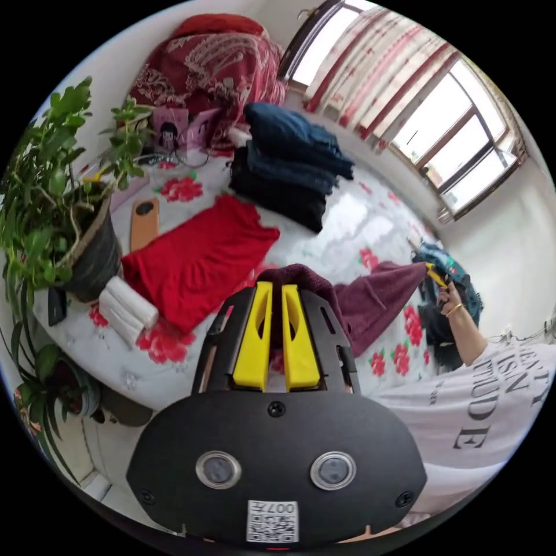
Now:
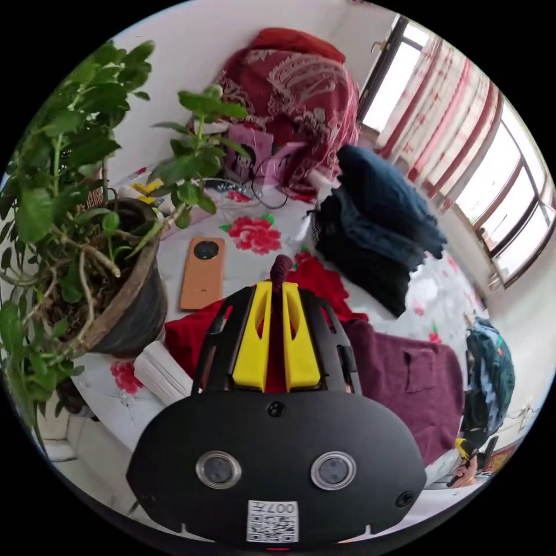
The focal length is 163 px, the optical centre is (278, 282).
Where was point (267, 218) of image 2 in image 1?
[191, 175]
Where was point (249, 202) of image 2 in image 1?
[176, 167]
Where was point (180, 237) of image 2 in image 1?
[125, 205]
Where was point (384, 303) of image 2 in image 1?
[301, 222]
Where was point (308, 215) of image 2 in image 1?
[228, 166]
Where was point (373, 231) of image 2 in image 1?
[274, 164]
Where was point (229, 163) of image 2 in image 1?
[157, 140]
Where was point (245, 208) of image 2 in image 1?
[172, 172]
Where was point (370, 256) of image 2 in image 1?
[277, 185]
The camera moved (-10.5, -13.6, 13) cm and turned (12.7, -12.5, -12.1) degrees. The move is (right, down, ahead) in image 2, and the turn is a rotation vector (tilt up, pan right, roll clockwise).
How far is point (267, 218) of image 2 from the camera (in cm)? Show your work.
Same point in image 1: (191, 175)
Lens distortion: too large to triangulate
Depth ≈ 56.1 cm
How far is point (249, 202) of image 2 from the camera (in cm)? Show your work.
Same point in image 1: (176, 167)
Lens distortion: too large to triangulate
Depth ≈ 58.6 cm
